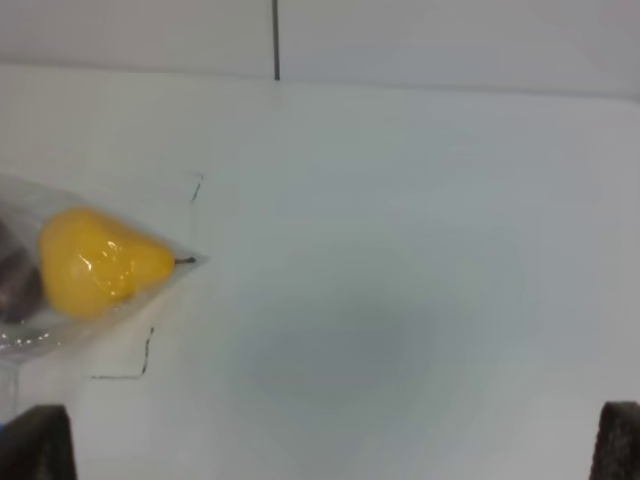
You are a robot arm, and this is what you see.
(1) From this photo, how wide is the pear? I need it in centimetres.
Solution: about 8 centimeters
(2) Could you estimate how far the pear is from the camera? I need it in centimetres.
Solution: about 47 centimeters
